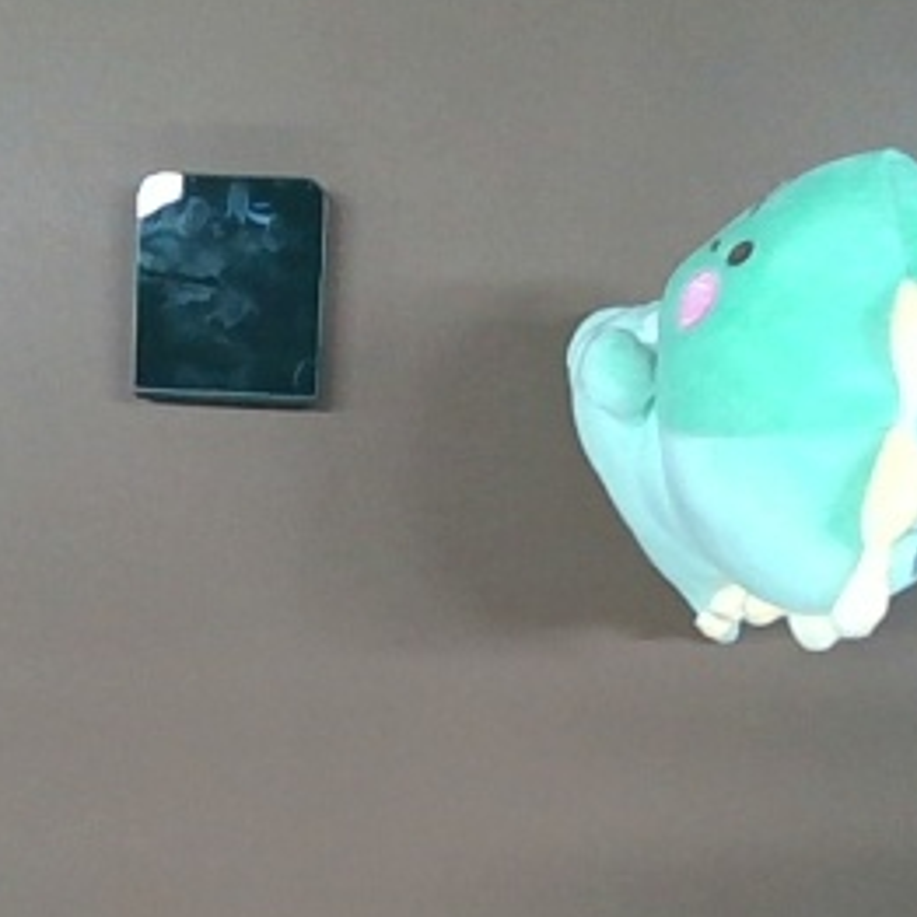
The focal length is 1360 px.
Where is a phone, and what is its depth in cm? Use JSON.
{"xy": [232, 246], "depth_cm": 52.0}
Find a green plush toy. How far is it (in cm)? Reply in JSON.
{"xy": [806, 421], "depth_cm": 35.4}
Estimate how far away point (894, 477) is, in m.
0.348
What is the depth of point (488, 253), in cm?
52.2
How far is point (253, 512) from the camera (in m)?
0.542
